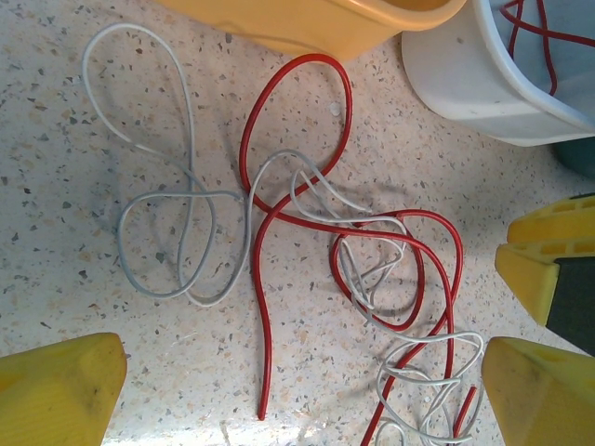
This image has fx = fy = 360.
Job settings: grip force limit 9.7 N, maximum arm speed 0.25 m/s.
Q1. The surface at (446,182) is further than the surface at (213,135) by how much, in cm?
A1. approximately 6.9 centimeters

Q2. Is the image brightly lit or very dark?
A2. Brightly lit

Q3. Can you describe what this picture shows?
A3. Red and white cords lie loosely tangled on a speckled surface, with an orange container and a white container at the top and yellow gripper parts at the edges.

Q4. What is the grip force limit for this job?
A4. 9.7 N

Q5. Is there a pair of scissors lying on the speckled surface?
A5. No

